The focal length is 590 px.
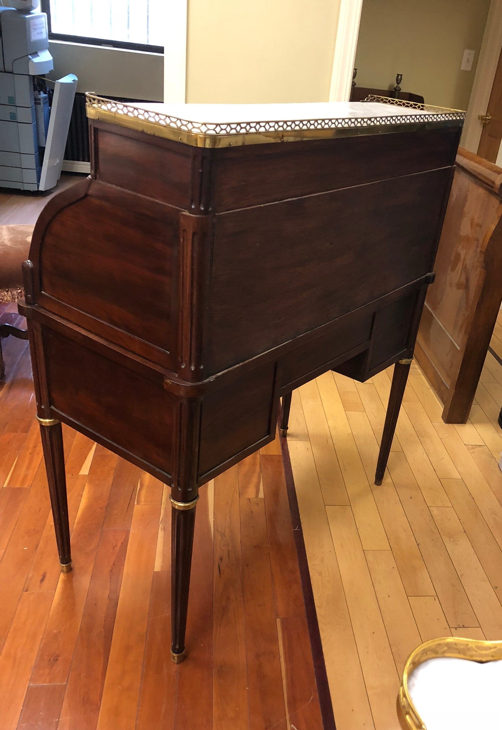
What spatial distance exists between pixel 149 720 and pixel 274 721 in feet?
0.96

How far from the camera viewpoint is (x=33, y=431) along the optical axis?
7.80ft

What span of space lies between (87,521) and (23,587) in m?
0.30

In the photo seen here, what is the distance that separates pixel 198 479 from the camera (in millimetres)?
1276

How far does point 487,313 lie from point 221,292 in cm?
169

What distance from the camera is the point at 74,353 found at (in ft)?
4.48

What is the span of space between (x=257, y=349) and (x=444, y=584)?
3.60 ft

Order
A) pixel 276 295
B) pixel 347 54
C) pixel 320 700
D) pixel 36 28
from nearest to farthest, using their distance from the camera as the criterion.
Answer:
pixel 276 295 → pixel 320 700 → pixel 347 54 → pixel 36 28

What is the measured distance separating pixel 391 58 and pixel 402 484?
395cm

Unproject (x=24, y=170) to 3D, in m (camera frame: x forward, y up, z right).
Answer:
(4.66, 1.52, -1.78)

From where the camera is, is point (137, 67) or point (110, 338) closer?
point (110, 338)

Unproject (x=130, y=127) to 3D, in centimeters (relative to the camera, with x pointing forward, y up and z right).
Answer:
(104, 41, -21)

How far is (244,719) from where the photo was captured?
4.62 ft

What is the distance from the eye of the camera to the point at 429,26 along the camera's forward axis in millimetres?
4742

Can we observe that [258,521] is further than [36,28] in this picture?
No

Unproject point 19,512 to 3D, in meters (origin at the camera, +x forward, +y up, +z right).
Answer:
(1.96, -0.49, -0.76)

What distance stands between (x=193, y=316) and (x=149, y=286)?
0.13 m

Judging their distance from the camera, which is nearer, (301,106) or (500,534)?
(301,106)

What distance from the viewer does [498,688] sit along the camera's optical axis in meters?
0.85

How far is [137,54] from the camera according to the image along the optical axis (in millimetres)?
4863

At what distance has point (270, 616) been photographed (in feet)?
5.49

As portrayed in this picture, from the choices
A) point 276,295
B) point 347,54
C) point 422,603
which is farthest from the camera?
point 347,54

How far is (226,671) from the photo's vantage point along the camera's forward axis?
152 cm
